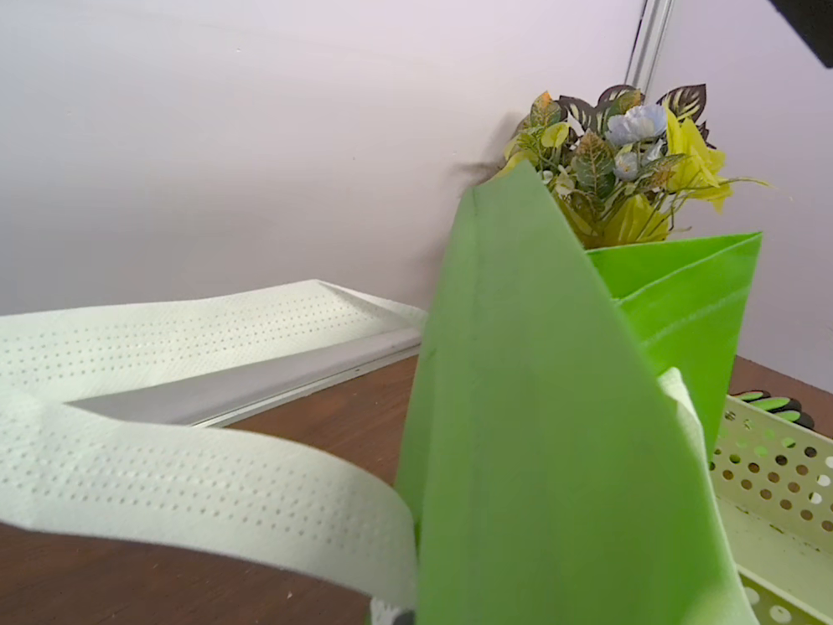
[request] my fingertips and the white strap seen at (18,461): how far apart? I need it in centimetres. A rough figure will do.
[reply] About 7 centimetres.
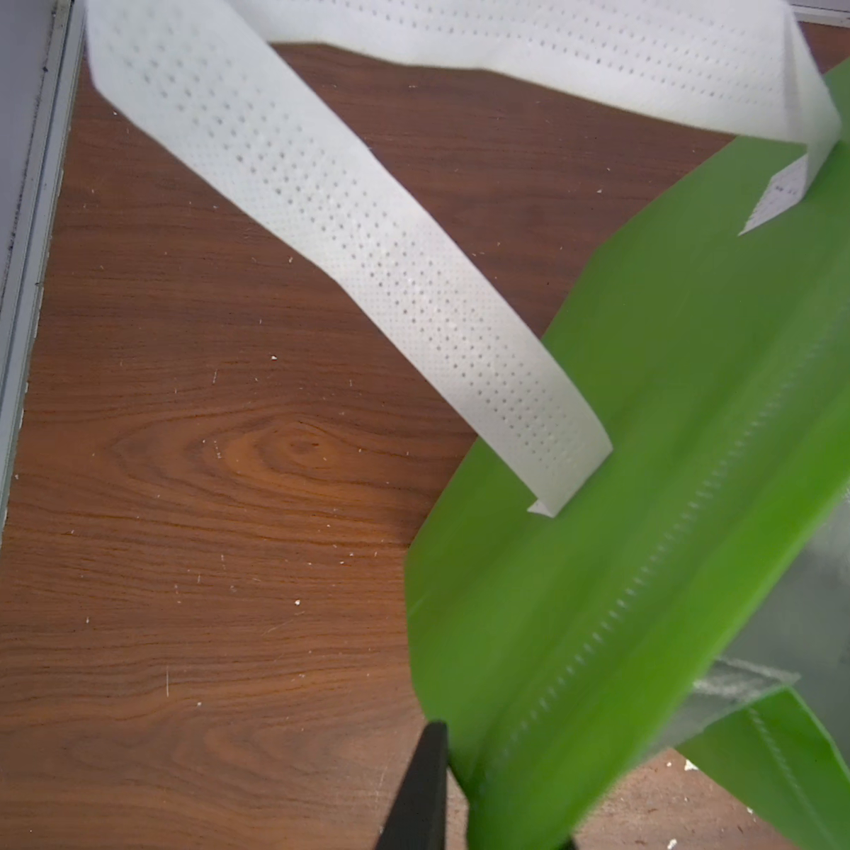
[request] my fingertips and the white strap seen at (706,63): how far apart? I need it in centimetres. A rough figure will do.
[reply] About 14 centimetres.
